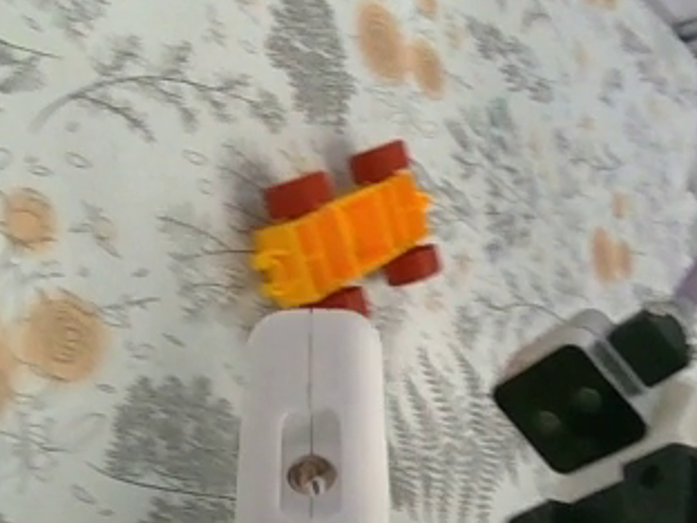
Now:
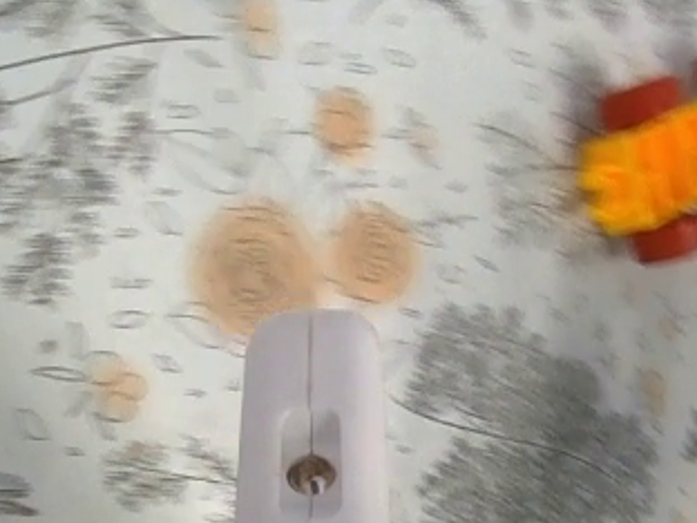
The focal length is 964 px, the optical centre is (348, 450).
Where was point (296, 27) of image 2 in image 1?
out of view
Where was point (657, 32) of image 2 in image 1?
[314, 131]
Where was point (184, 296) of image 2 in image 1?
out of view
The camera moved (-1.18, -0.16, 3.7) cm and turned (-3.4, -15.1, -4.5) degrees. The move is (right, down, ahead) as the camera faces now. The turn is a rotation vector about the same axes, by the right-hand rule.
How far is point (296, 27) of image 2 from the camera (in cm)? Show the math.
Same point in image 1: out of view, so can't triangulate
Depth ~ 26.7 cm
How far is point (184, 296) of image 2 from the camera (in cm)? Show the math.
Same point in image 1: out of view, so can't triangulate
Depth ~ 25.0 cm
